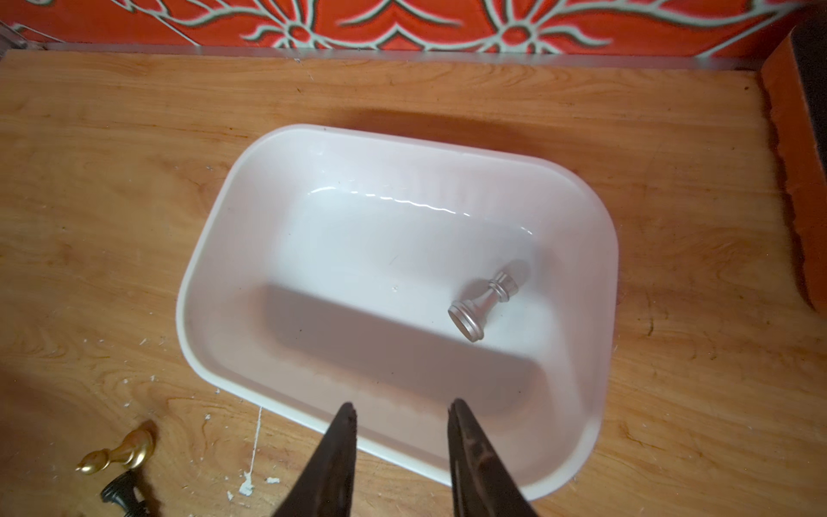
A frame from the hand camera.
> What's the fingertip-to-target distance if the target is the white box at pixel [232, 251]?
0.183 m.
